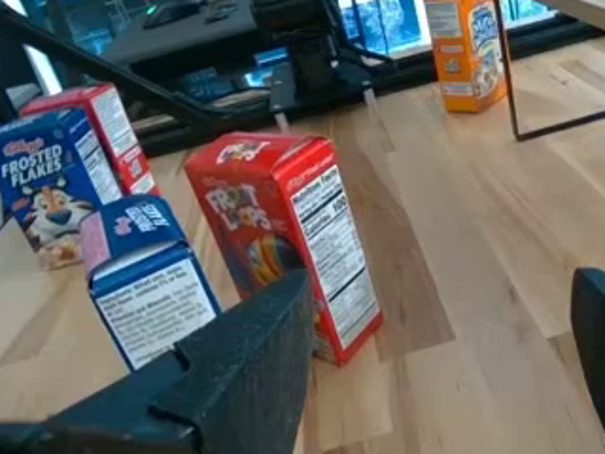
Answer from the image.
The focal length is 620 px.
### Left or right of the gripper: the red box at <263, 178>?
left

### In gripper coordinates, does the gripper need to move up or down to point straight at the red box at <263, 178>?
down

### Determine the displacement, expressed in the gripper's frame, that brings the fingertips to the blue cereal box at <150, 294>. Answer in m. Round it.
left: 0.10, down: 0.07, forward: 0.11

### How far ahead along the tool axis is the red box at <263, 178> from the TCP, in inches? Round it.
7

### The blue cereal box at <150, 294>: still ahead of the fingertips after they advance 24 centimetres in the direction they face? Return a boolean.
false

